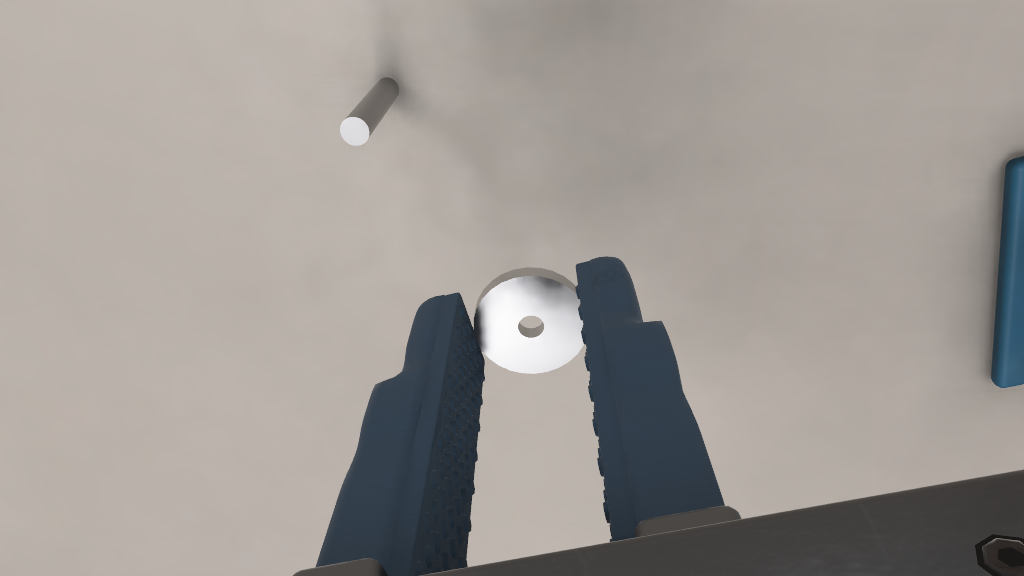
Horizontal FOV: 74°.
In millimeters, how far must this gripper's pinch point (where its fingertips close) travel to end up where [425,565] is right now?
72

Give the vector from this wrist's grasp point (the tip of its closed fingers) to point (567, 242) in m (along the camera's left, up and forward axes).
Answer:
(-0.017, 0.023, 0.104)

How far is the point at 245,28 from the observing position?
0.732ft

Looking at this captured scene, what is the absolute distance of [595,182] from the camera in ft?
0.809

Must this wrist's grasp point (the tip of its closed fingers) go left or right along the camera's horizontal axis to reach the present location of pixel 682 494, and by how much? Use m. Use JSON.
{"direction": "right", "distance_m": 0.018}

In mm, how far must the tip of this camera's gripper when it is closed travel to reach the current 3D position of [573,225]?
106

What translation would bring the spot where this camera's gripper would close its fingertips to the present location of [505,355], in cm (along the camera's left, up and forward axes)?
(0.5, -1.0, 0.3)

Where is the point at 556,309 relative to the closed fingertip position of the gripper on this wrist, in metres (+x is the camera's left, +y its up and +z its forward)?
(-0.006, 0.001, -0.003)

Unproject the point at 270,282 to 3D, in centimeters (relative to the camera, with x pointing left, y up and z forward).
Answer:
(9.6, 0.2, 27.0)

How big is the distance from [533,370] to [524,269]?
0.025 m

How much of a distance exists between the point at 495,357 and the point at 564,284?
25 mm

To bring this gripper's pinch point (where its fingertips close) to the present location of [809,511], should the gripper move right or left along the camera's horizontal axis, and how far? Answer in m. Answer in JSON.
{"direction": "right", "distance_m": 0.024}

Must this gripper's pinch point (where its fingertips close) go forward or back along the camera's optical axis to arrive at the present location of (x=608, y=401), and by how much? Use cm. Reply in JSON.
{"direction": "back", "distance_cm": 4.9}

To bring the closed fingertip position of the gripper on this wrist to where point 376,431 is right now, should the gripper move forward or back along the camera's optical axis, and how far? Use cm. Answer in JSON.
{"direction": "back", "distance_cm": 4.0}

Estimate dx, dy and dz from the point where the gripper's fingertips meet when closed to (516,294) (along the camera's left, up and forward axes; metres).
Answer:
(0.003, 0.004, -0.005)

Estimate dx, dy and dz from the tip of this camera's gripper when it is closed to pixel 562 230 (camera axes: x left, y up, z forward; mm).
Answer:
(-15, 27, 102)

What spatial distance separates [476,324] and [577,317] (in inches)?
0.90

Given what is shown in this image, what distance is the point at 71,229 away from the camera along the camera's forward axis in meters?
0.260

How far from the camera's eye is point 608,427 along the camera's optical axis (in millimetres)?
100

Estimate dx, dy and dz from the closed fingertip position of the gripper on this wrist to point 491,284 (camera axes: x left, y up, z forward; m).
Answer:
(0.008, 0.007, -0.003)
